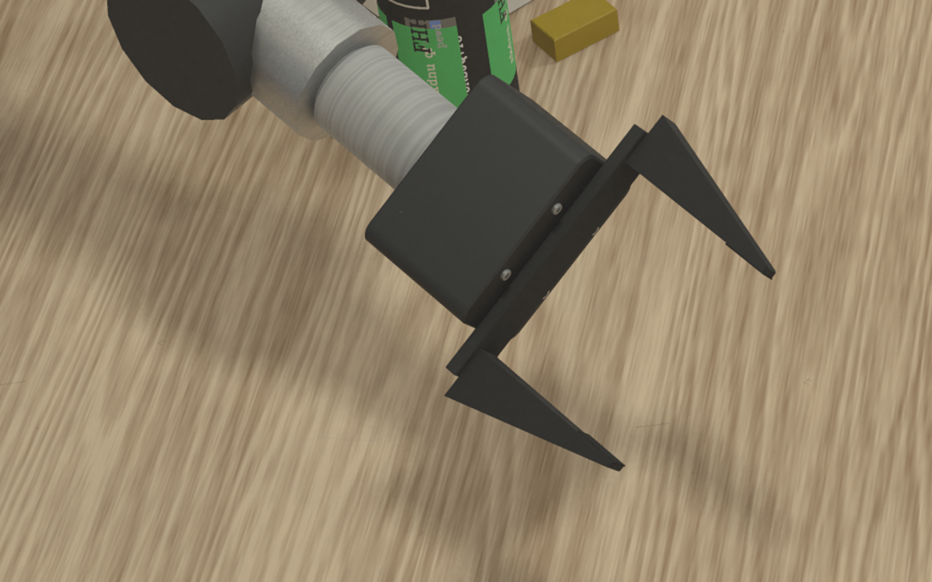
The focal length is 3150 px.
the spot at pixel (57, 471) distance from viewpoint: 1.51 meters
the block at (574, 27) depth: 1.68 meters
measured depth of the spot at pixel (585, 448): 1.27 meters
the spot at pixel (386, 3) depth (from camera): 1.59 meters
farther one between the spot at pixel (418, 73) and the spot at pixel (184, 96): the spot at pixel (418, 73)
the spot at pixel (372, 463) range from camera: 1.49 meters
